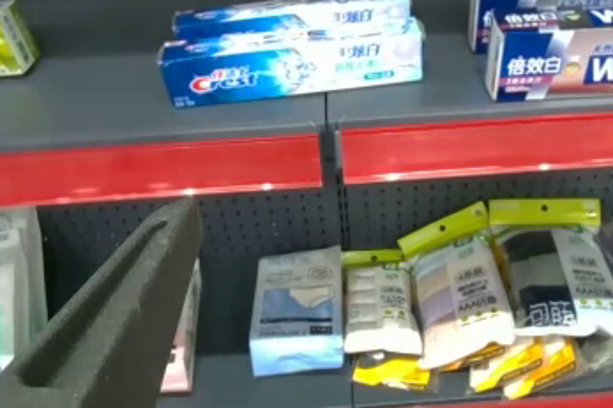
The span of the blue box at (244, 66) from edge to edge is 4.5 cm.
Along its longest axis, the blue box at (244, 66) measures 19.4 cm.
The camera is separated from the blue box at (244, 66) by 43.6 cm.
